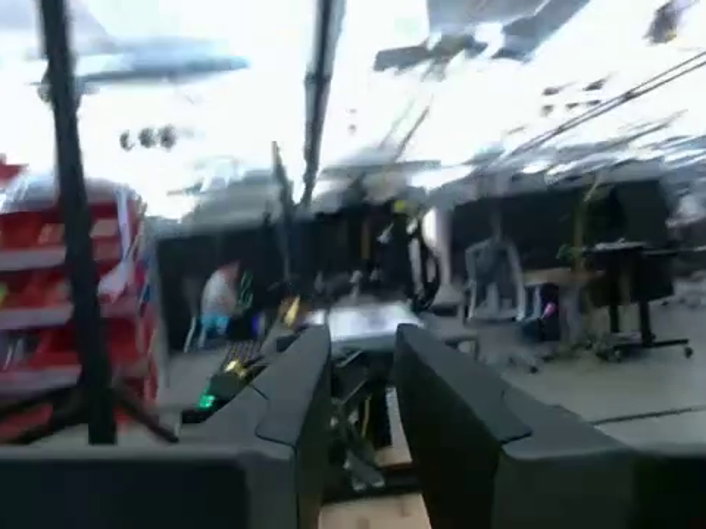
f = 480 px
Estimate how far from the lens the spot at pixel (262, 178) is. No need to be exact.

356cm

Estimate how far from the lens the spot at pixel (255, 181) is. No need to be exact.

355cm

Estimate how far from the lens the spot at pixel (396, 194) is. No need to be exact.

383cm

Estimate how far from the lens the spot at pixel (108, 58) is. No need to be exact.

268cm

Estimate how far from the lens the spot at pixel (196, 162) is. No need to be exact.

337cm

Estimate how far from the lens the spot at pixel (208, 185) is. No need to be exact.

348cm

